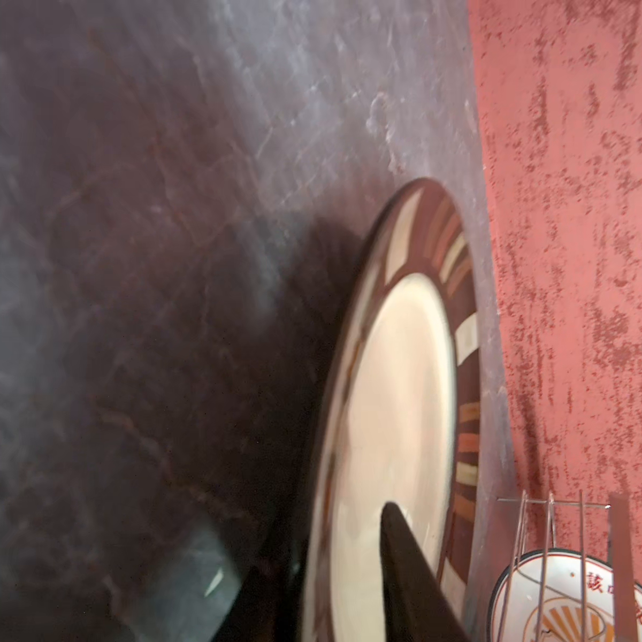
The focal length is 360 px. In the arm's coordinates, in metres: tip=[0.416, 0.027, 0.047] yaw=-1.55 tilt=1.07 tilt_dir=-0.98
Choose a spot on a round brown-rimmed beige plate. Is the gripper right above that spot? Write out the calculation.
Round brown-rimmed beige plate: pixel (399, 415)
Going straight down, the gripper lands at: (256, 494)
Gap right in the image ≈ 0.076 m
Gap up in the image ≈ 0.009 m
Image right, in the arm's axes = (cos(yaw), sin(yaw)) = (cos(-1.55), sin(-1.55)) = (0.021, -1.000)
Image up, in the arm's axes = (-sin(yaw), cos(yaw)) = (1.000, 0.021)
Move = gap right · image right + gap up · image up = 0.076 · (0.021, -1.000) + 0.009 · (1.000, 0.021) = (0.011, -0.076) m
Goal = tip + move = (0.416, 0.027) + (0.011, -0.076) = (0.427, -0.049) m
Distance to move = √(0.011² + (-0.076)²) = 0.077 m
Lined up (within 0.02 m)? 0.077 ≥ 0.02, so no
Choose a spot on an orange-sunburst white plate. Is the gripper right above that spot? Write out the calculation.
Orange-sunburst white plate: pixel (598, 611)
Going straight down, the gripper lands at: (256, 494)
Gap right in the image ≈ 0.313 m
Gap up in the image ≈ -0.187 m
Image right, in the arm's axes = (cos(yaw), sin(yaw)) = (cos(-1.55), sin(-1.55)) = (0.021, -1.000)
Image up, in the arm's axes = (-sin(yaw), cos(yaw)) = (1.000, 0.021)
Move = gap right · image right + gap up · image up = 0.313 · (0.021, -1.000) + (-0.187) · (1.000, 0.021) = (-0.180, -0.317) m
Goal = tip + move = (0.416, 0.027) + (-0.180, -0.317) = (0.236, -0.290) m
Distance to move = √((-0.180)² + (-0.317)²) = 0.365 m
Lined up (within 0.02 m)? 0.365 ≥ 0.02, so no
